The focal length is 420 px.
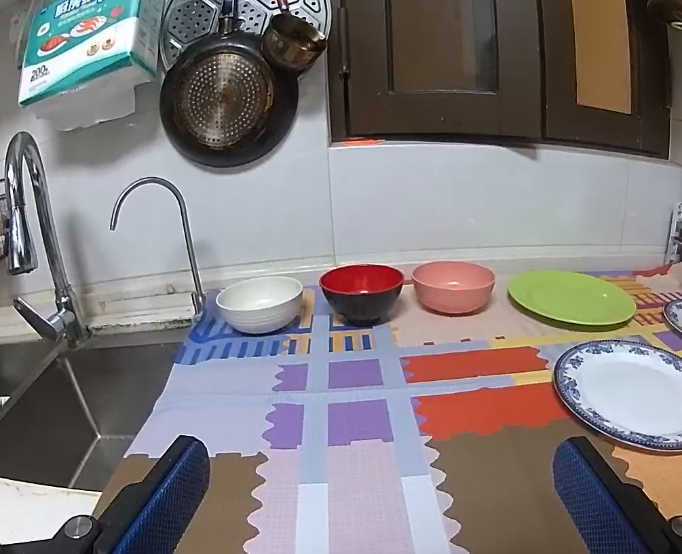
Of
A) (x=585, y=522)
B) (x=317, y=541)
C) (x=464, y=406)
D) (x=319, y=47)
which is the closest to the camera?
(x=585, y=522)

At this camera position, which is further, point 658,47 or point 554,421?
point 658,47

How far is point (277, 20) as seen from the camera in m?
0.514

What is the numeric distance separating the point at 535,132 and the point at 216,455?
647 mm

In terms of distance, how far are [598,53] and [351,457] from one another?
87.4 centimetres

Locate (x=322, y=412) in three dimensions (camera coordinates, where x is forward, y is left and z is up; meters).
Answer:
(0.409, 0.020, -0.137)

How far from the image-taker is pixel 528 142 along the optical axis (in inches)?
26.84

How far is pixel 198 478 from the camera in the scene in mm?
100

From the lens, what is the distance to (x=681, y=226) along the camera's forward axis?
2.132 ft

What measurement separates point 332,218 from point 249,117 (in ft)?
0.713

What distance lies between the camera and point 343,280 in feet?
2.068

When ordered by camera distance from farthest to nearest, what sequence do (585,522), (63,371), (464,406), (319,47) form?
1. (63,371)
2. (319,47)
3. (464,406)
4. (585,522)

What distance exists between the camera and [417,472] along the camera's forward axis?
0.317m

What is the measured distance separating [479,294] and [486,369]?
139 mm

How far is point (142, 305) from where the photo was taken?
0.710 metres

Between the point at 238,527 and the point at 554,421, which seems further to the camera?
the point at 554,421

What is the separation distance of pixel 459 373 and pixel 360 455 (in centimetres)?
16.8

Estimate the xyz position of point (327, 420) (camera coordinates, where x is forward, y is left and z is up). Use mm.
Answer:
(396, 15, -141)

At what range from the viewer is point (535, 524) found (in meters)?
0.245

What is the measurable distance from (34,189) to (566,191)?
36.52 inches

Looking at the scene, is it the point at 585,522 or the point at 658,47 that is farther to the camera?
the point at 658,47

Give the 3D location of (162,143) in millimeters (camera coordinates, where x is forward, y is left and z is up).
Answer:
(636, 303, 229)

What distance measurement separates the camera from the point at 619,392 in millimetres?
373
